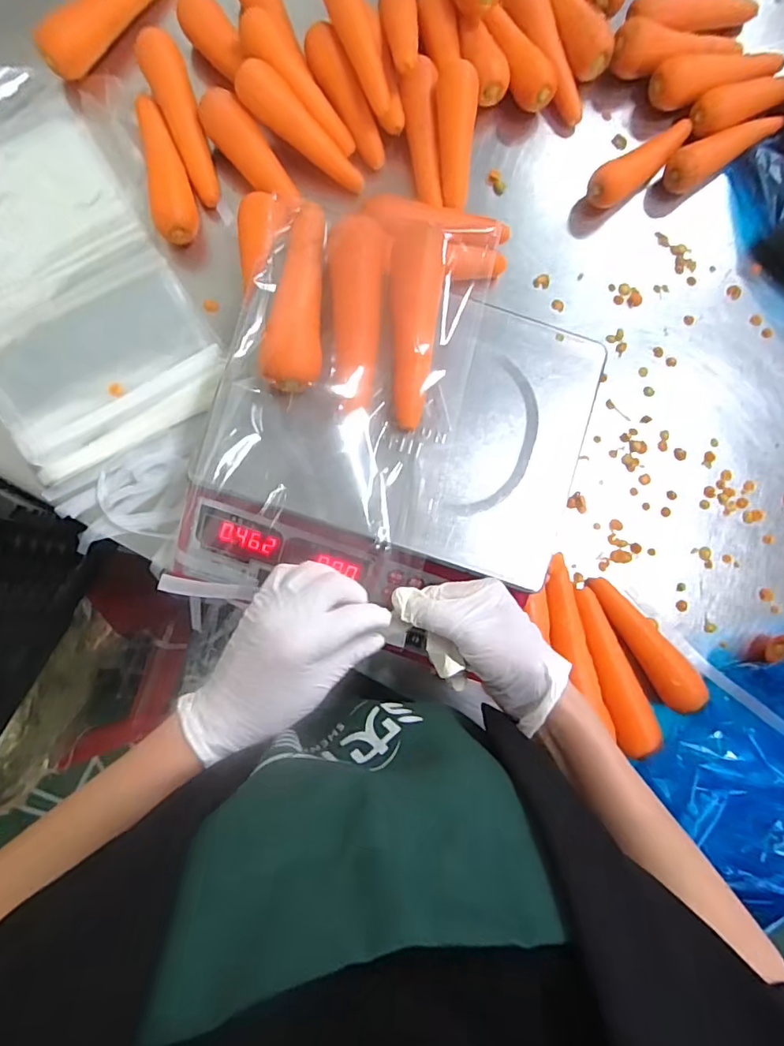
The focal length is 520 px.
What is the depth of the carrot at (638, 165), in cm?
57.3
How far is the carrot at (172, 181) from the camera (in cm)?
52.2
